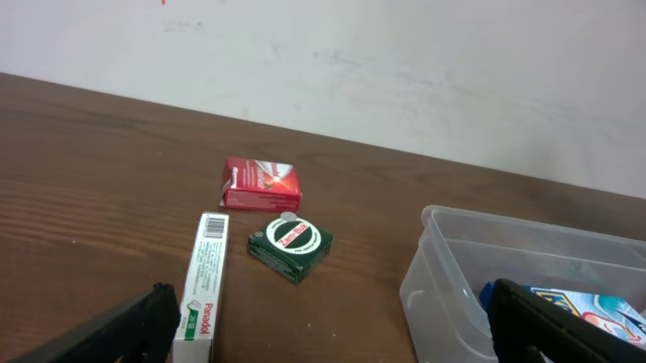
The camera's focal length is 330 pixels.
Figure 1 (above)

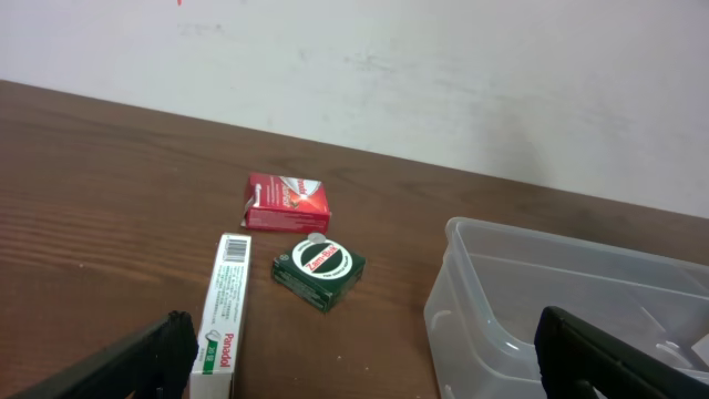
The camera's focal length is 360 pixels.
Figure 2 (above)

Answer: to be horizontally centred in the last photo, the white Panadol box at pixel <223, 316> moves right.
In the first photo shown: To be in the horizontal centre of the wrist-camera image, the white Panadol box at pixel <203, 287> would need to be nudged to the right.
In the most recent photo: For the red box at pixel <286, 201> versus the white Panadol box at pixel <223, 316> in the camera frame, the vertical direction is up.
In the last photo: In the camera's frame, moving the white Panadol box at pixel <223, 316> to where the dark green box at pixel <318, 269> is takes 0.05 m to the right, 0.01 m up and 0.09 m forward.
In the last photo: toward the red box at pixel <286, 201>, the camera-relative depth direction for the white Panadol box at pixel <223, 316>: farther
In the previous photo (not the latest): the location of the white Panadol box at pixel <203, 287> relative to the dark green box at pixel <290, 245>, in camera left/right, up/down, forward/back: 0.05 m to the left, 0.01 m down and 0.09 m back
